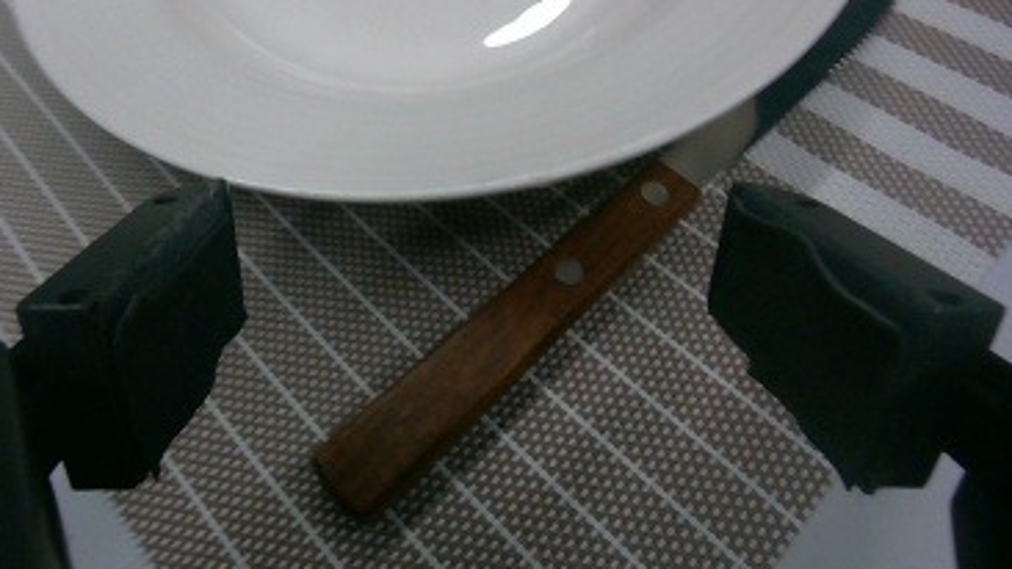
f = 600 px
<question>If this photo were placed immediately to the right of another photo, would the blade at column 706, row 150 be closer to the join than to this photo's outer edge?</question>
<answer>no</answer>
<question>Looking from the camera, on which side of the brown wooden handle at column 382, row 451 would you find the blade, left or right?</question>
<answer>right</answer>
